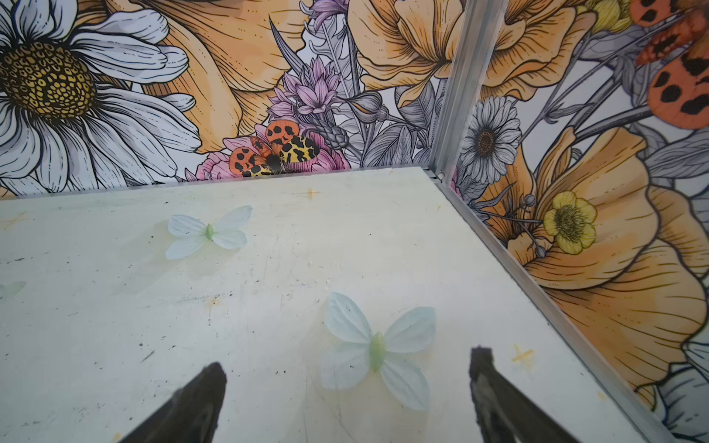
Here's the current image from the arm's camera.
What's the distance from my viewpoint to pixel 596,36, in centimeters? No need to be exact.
It's 23 cm away.
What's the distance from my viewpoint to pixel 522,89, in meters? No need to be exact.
I'd estimate 0.31 m.
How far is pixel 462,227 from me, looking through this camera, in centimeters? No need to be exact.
It's roughly 33 cm from the lens.
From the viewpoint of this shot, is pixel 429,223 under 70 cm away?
yep
